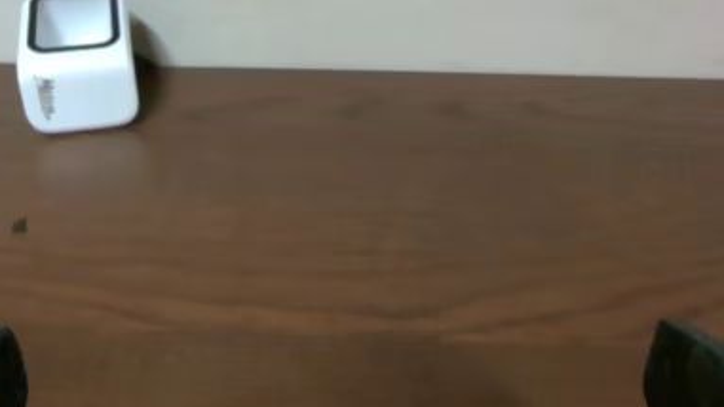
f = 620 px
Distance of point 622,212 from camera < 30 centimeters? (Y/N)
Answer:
N
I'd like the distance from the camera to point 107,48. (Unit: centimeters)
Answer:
46.6 centimeters
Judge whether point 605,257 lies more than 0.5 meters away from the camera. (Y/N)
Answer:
N
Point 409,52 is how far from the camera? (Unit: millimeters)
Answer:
588 millimeters
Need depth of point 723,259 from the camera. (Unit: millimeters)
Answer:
379 millimeters
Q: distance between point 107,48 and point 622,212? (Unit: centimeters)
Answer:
39.5 centimeters
